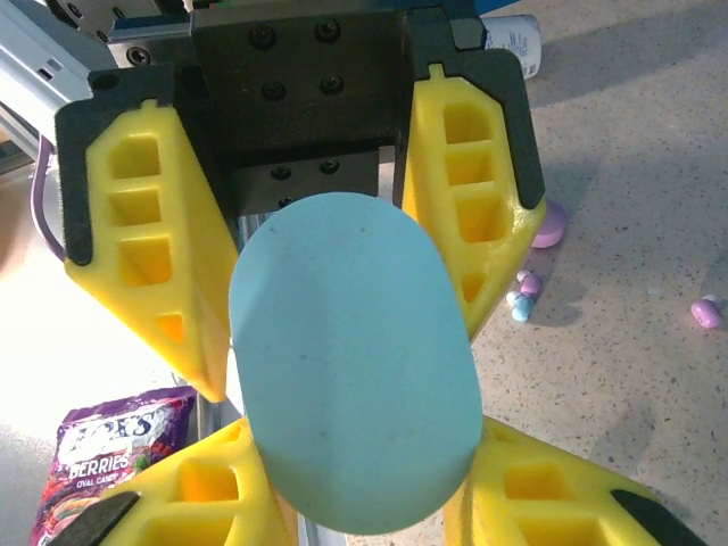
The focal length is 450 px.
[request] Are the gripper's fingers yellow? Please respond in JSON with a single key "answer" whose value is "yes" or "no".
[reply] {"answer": "yes"}
[request] distance camera the point at (72, 453)
[reply] 35.8 cm
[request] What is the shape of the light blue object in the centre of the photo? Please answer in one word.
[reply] Oval
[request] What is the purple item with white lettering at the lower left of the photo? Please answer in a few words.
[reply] A bag of candy
[request] The point at (108, 319) vs the spot near (523, 298), which is nearer the lens?
[reply] the spot near (523, 298)
[request] Do you think the point at (675, 140) or the point at (428, 281) is closer to the camera?
[reply] the point at (428, 281)
